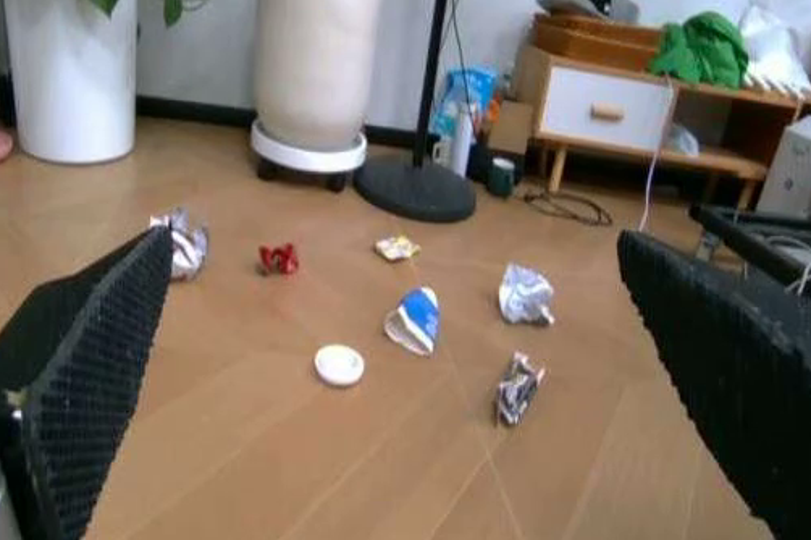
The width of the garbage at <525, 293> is 0.12 m.
